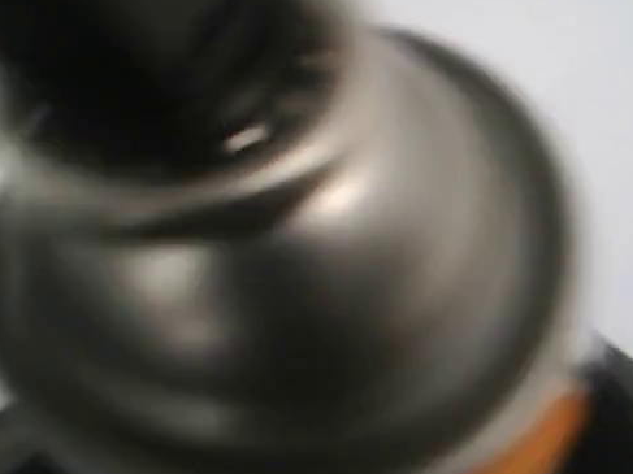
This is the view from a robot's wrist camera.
- distance from camera to the spot at (x=560, y=116)?
- 227 mm
- How far is the spot at (x=585, y=157) to the spot at (x=621, y=198)?
- 20 mm
- From the camera, how far is the spot at (x=605, y=142)?
- 216 mm
- I want to know how far the spot at (x=585, y=157) is from the camera.
- 214 mm
